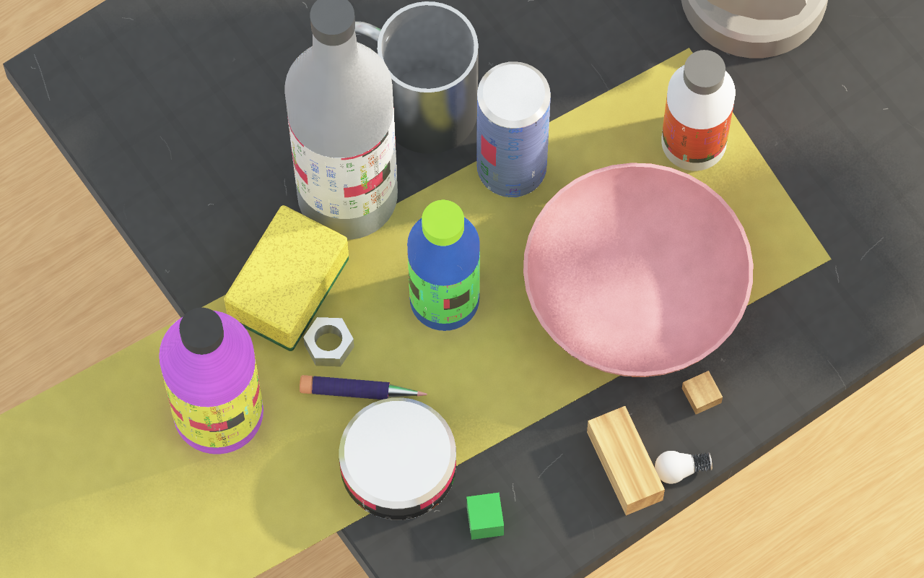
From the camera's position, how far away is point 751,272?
246.0 cm

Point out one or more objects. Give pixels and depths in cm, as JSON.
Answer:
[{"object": "block", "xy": [485, 516], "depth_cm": 241.3}]

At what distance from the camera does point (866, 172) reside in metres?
2.538

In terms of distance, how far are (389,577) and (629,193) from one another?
0.344 metres

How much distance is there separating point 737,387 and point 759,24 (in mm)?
285

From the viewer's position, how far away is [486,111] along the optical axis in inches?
94.93

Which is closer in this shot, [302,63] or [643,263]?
[302,63]

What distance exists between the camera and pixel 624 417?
8.000ft

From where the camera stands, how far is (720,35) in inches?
100.43

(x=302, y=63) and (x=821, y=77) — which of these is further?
(x=821, y=77)

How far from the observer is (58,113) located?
255.8cm

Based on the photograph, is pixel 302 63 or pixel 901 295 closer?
pixel 302 63

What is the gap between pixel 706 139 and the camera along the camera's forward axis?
2486mm

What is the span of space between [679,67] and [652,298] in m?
0.194

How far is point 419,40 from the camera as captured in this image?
2.524 metres

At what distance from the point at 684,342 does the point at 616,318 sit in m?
0.055

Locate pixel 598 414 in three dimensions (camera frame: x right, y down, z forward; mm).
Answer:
(100, 92, 2466)

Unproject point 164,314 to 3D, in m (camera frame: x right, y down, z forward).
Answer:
(-0.287, 0.025, 3.237)
